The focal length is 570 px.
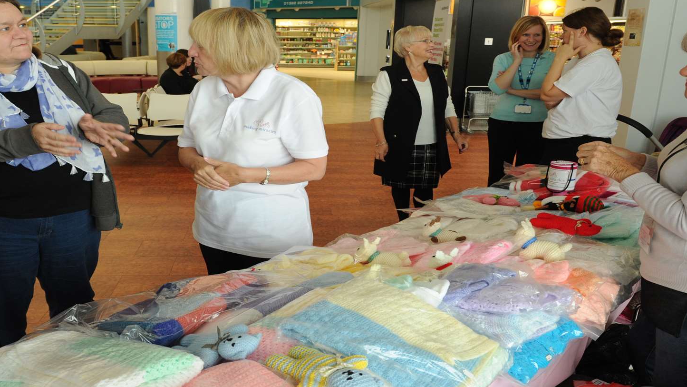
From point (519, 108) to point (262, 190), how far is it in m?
2.47

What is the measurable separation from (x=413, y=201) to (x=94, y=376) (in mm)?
3850

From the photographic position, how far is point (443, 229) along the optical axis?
2086 mm

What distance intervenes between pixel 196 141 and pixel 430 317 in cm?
122

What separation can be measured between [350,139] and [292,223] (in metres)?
6.85

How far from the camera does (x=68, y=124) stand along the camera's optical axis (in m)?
2.00

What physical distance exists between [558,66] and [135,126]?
600cm

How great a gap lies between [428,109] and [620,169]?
2.06m

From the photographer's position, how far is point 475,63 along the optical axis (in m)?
10.7

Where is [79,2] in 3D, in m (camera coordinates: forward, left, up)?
(14.92, 6.89, 4.99)

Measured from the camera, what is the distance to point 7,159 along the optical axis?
1835mm

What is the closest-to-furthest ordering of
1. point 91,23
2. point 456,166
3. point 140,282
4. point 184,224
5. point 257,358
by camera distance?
point 257,358 → point 140,282 → point 184,224 → point 456,166 → point 91,23

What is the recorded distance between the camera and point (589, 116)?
325 cm

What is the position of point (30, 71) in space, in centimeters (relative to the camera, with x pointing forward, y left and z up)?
(192, 105, 41)

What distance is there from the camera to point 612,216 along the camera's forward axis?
211 cm

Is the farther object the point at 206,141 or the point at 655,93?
the point at 655,93

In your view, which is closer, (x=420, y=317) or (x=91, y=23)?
(x=420, y=317)

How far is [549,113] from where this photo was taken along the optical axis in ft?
11.2

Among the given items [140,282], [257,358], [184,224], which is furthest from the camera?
[184,224]

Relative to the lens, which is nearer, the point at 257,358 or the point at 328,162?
the point at 257,358

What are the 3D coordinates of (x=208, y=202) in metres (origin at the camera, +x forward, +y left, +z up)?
(2.10, 0.49, -0.03)

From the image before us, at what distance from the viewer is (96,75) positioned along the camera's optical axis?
1218 centimetres

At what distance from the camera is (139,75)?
489 inches
